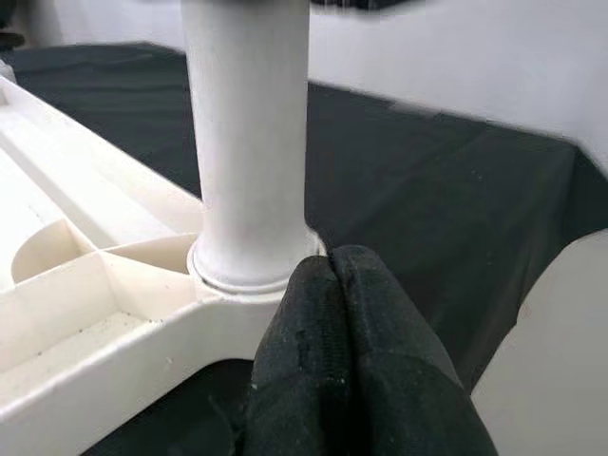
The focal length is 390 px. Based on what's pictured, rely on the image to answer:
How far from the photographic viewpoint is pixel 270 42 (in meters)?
0.123

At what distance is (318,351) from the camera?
0.062 m

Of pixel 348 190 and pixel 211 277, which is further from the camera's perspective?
pixel 348 190

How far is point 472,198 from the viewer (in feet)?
1.067

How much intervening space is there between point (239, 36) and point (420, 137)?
354mm

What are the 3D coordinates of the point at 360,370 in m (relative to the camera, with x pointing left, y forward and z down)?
(-0.008, 0.061, 0.022)

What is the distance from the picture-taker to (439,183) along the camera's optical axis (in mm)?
346

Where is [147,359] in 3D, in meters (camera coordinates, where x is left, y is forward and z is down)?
(0.062, 0.153, 0.052)

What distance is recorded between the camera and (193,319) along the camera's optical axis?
16.1 centimetres

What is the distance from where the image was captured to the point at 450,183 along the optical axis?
34.7cm

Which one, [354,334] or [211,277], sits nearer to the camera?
[354,334]

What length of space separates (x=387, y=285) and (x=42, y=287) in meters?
0.169

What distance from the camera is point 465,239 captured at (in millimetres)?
272

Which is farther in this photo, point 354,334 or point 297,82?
point 297,82

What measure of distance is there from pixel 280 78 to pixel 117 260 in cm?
12.4

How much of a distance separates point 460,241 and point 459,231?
0.014 m

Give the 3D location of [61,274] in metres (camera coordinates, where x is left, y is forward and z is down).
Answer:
(0.114, 0.180, 0.021)

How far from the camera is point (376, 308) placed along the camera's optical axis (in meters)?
0.067

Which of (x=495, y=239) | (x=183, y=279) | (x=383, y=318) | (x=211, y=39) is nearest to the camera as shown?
(x=383, y=318)

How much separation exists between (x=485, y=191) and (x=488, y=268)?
108mm

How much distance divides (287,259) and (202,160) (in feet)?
0.180

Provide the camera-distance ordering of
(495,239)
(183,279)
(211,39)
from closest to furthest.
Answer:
(211,39)
(183,279)
(495,239)

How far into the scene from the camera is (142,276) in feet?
0.618
